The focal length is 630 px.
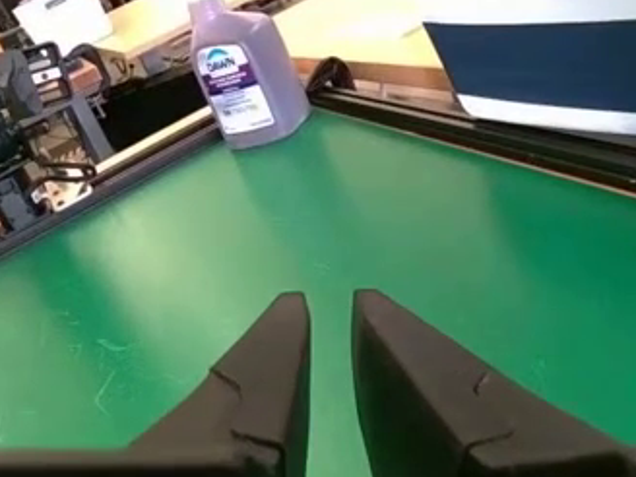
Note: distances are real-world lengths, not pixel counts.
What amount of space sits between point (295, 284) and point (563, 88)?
0.230m

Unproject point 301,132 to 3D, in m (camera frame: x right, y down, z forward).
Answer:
(-0.021, -0.121, 0.722)

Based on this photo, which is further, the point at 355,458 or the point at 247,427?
the point at 355,458

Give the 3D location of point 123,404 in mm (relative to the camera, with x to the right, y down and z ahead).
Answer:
(-131, 111, 415)

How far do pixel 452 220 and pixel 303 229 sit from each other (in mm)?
129

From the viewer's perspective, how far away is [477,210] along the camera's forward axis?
0.459m

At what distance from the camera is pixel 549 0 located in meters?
0.396

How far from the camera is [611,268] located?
0.361 metres

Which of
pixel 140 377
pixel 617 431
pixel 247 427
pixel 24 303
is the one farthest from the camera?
pixel 24 303

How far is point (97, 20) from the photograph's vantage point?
2.650 meters

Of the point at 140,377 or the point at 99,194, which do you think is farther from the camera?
the point at 99,194

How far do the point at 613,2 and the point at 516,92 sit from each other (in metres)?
0.121

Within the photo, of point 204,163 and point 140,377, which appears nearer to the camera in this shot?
point 140,377

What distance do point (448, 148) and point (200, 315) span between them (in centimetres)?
25.9

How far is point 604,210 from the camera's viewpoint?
0.407 meters

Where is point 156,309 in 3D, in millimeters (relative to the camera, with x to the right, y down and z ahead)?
(-132, 57, 504)

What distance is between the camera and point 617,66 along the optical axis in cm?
39.4

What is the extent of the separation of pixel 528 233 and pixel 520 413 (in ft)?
1.202

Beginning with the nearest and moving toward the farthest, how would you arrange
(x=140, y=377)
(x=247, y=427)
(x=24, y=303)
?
(x=247, y=427), (x=140, y=377), (x=24, y=303)

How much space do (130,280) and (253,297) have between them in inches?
6.12

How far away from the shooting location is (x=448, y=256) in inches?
16.69

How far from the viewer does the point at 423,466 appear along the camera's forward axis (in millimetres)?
73

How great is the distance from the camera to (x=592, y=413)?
11.32 inches
